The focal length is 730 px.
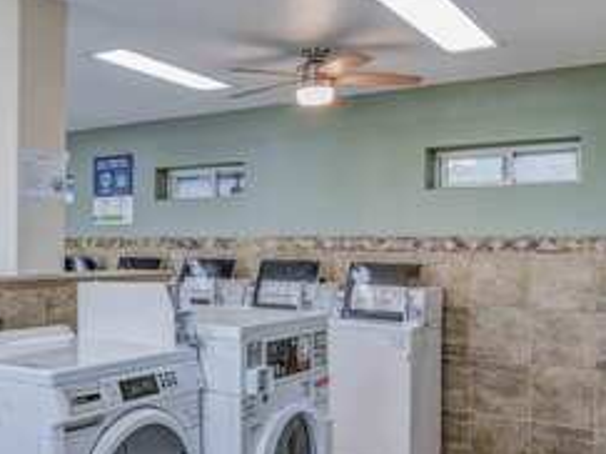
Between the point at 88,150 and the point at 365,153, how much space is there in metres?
2.97

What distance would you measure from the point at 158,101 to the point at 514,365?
10.6ft

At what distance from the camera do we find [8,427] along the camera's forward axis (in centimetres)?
189

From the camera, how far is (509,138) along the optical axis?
17.6ft

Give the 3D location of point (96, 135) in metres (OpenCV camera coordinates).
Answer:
(-2.11, -0.93, 7.10)

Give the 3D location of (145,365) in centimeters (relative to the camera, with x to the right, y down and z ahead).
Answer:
(-49, 43, 218)

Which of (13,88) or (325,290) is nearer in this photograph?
(13,88)

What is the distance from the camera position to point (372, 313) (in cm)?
502

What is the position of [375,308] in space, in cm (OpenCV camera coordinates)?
(43, 54, 507)

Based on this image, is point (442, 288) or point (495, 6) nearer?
point (495, 6)

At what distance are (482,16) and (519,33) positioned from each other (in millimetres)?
442

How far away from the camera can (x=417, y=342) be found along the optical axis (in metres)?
4.77

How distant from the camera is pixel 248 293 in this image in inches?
230

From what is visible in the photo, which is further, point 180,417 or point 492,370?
point 492,370

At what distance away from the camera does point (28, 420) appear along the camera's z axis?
6.09 ft

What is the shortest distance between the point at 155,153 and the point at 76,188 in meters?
1.06

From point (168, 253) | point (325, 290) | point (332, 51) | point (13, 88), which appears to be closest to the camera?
point (13, 88)

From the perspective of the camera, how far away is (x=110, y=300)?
8.46ft

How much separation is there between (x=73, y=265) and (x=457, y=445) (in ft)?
11.7

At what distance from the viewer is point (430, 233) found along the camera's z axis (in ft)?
18.2

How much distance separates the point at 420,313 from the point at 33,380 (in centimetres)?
339

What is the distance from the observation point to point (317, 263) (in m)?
5.73

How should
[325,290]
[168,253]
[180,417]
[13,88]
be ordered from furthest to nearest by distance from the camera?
[168,253]
[325,290]
[13,88]
[180,417]
